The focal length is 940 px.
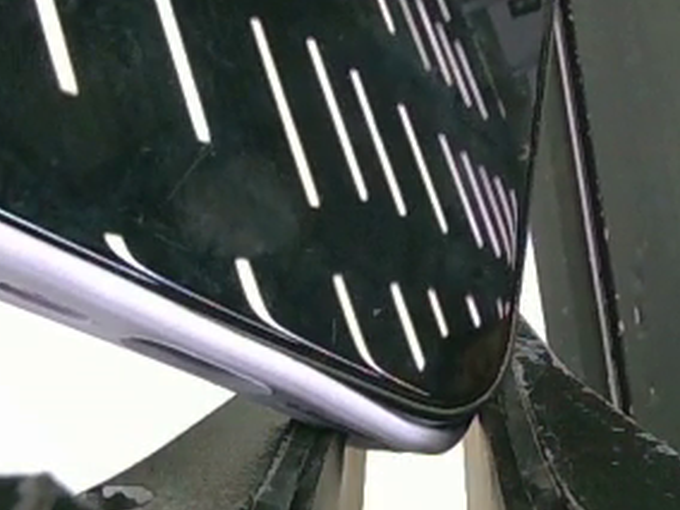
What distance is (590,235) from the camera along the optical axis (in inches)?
17.45

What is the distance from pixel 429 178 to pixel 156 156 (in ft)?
0.121

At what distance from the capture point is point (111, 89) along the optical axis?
0.080 metres

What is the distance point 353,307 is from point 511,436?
20 millimetres

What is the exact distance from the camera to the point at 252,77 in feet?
0.310

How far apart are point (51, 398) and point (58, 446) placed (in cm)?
2.0

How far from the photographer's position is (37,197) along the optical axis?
0.073 meters

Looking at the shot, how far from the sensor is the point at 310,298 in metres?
0.092

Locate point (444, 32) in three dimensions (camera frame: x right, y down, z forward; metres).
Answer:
(0.013, -0.028, 0.116)

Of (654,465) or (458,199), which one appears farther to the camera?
(458,199)

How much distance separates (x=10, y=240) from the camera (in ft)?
0.236

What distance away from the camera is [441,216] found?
4.22 inches

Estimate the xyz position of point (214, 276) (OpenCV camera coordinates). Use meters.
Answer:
(-0.011, 0.002, 0.085)

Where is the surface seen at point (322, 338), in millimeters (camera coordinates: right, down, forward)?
(-2, 8, 92)

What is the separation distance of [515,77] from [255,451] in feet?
0.209

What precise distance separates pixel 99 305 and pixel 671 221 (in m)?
0.411

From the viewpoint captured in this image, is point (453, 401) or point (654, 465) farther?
point (453, 401)

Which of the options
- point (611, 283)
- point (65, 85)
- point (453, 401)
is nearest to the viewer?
point (65, 85)

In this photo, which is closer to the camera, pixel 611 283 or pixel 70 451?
pixel 70 451

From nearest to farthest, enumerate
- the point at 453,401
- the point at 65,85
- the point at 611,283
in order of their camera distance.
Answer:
the point at 65,85, the point at 453,401, the point at 611,283

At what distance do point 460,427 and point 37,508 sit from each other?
73mm

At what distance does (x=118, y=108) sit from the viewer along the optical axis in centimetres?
8.0

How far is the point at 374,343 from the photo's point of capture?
0.096 m
